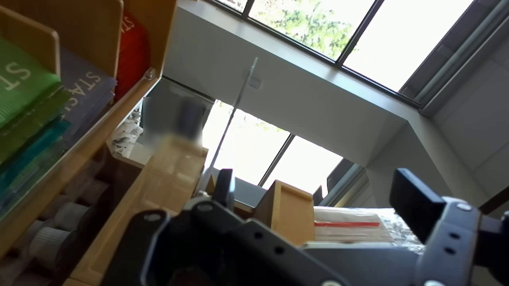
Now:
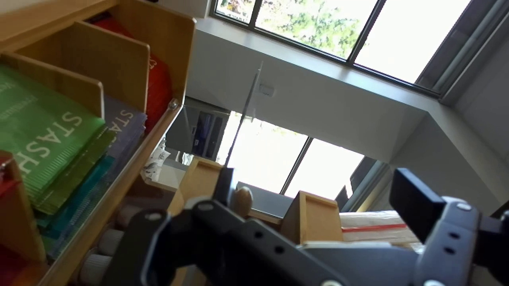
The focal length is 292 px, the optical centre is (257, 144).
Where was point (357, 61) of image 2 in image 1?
[345, 64]
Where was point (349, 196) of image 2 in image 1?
[324, 196]
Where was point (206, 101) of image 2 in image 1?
[191, 87]
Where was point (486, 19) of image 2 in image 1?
[472, 37]
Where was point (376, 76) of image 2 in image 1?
[363, 81]
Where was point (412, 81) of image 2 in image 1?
[396, 89]
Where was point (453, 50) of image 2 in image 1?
[437, 63]
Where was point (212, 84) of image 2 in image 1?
[199, 70]
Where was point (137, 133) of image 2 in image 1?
[104, 99]
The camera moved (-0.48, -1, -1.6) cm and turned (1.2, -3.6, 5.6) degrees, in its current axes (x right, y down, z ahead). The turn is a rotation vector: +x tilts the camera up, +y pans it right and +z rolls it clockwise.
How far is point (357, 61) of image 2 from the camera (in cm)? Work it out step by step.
Same point in image 1: (345, 64)
Lens distortion: small
Without the rotation = (345, 64) rotated by (-1.2, 3.6, -5.6) degrees = (357, 60)
Disparity in y = 60 − 61 = -1 px, too small to triangulate
Estimated depth ≈ 244.1 cm
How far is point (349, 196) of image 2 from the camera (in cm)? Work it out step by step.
Same point in image 1: (324, 196)
Lens distortion: small
Without the rotation = (324, 196) rotated by (-1.2, 3.6, -5.6) degrees = (349, 195)
Disparity in y = 195 − 196 = -1 px, too small to triangulate
Estimated depth ≈ 322.2 cm
